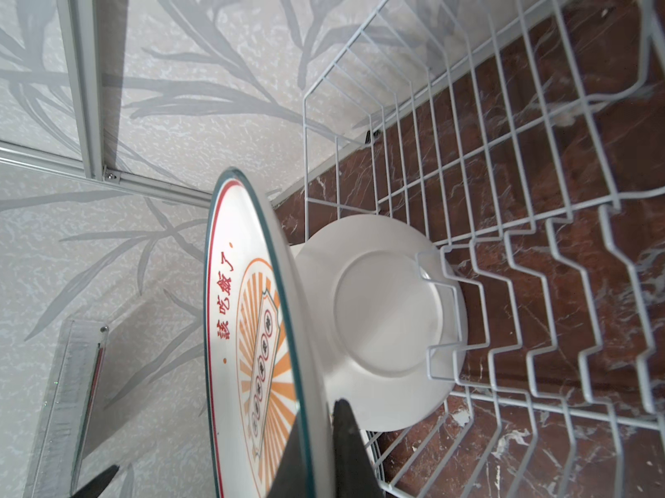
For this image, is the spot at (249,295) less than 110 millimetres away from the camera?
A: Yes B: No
B

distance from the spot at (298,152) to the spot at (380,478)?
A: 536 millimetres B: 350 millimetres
A

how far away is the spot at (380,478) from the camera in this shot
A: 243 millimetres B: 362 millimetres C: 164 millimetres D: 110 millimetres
B

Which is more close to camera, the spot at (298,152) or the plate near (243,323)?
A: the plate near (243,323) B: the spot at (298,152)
A

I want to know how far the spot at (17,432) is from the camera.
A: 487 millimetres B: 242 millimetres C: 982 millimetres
A

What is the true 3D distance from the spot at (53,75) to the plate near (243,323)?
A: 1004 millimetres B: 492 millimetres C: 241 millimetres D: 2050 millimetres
B

